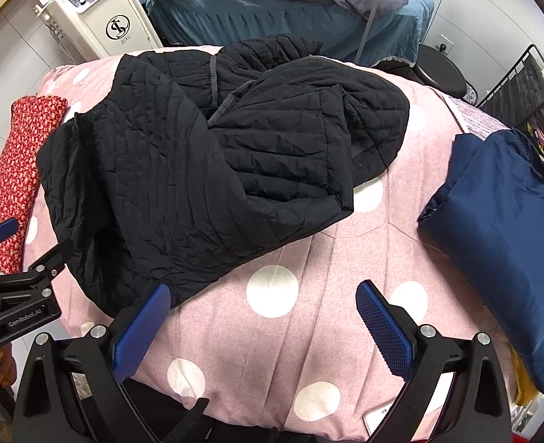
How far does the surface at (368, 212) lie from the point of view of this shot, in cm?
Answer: The depth is 34.3 cm.
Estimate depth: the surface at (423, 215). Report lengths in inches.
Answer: Maybe 12.6 in.
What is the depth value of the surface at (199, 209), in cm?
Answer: Roughly 19.4 cm.
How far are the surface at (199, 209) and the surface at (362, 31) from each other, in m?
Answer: I get 0.838 m.
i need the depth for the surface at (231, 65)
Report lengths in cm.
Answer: Approximately 33.9 cm.
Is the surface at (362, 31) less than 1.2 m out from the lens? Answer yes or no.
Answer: Yes
